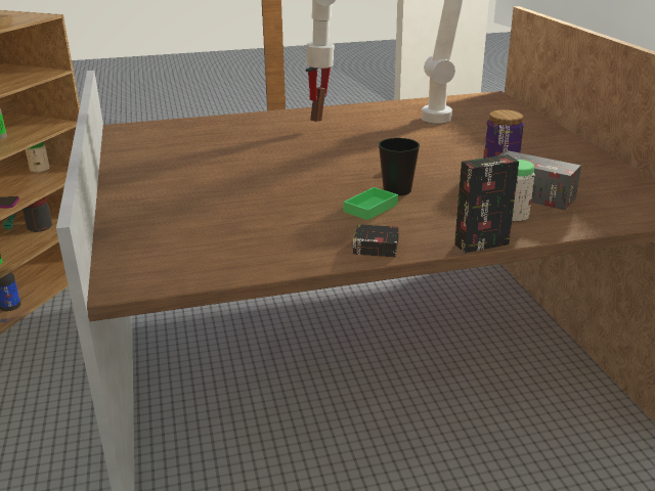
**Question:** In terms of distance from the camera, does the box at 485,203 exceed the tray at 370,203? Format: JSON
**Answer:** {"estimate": false}

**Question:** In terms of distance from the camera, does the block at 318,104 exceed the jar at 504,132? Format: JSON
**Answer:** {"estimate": true}

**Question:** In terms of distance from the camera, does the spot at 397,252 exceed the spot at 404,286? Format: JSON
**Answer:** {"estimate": false}

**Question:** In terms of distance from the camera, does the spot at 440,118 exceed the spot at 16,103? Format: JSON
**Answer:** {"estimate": false}

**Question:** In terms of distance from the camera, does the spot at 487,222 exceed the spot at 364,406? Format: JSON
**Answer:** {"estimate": false}

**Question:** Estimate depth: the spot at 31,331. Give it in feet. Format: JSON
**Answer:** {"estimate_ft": 7.2}

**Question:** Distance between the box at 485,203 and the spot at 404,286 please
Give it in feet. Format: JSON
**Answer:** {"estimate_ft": 3.7}

